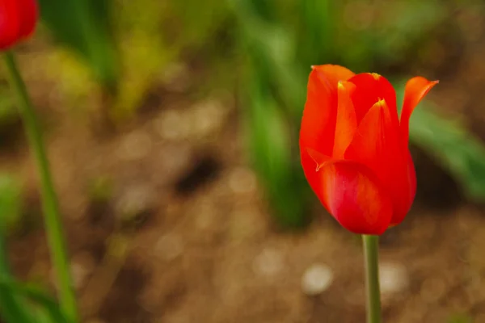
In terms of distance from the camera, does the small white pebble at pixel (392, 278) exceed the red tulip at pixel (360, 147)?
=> yes
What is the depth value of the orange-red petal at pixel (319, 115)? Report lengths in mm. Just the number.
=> 305
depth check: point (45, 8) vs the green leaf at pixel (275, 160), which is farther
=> point (45, 8)
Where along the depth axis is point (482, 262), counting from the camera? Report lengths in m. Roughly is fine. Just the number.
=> 0.50
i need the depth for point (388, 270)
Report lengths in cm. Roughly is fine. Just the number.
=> 51
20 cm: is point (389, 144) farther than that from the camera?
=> yes
